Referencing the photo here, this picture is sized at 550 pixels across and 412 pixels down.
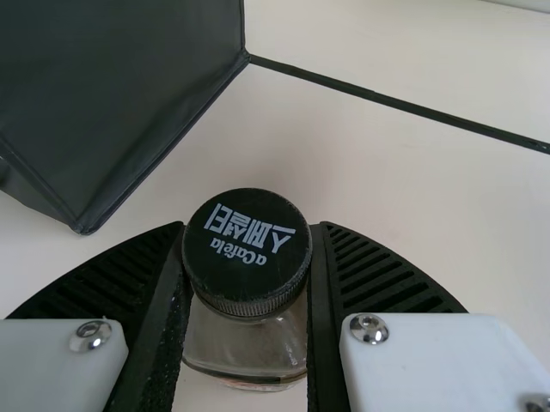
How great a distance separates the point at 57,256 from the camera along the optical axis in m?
0.28

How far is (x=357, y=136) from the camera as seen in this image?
1.161 feet

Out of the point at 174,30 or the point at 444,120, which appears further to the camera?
the point at 444,120

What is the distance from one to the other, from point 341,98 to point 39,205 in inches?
12.64

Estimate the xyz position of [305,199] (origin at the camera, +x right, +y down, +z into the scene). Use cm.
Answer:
(2.8, -0.1, 31.0)

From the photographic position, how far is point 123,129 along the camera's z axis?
0.28 metres

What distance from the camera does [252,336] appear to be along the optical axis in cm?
11.6

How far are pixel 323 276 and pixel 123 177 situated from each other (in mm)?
261

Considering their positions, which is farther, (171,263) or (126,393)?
(171,263)

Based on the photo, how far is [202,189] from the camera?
1.039ft

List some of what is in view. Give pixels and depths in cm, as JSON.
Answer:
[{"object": "bottle", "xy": [247, 253], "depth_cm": 10.1}]

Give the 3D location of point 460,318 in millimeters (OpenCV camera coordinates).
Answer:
(39, 25, 70)

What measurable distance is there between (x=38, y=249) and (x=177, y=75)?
19.7 cm

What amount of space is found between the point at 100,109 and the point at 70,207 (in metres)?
0.08

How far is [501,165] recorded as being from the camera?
0.33 metres

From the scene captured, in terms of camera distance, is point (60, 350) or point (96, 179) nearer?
point (60, 350)

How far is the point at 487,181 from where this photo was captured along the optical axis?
0.32m

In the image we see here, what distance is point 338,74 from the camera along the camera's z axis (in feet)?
1.36
